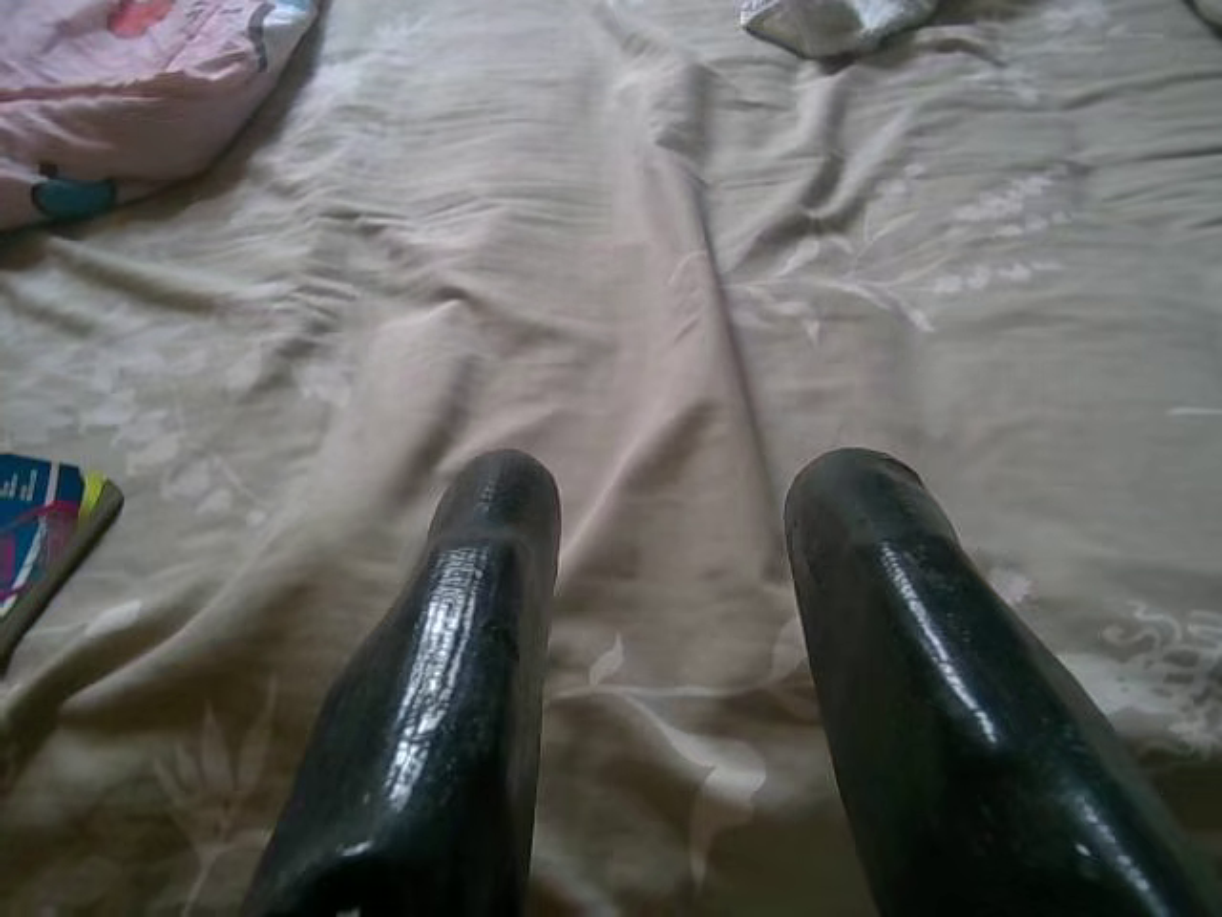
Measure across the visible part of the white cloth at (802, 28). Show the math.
True size ≈ 11.0 cm
Endpoints: (743, 28), (907, 28)
Size in pixels = 907 - 743 = 164 px
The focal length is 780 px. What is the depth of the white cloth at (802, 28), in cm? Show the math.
Distance = focal length · true size / size in pixels = 780 · 11.0 / 164 = 52.3 cm
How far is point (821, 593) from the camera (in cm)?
8.9
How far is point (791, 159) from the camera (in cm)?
44.6
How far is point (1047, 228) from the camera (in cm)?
39.2
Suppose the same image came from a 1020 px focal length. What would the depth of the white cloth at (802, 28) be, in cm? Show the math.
Distance = focal length · true size / size in pixels = 1020 · 11.0 / 164 = 68.4 cm
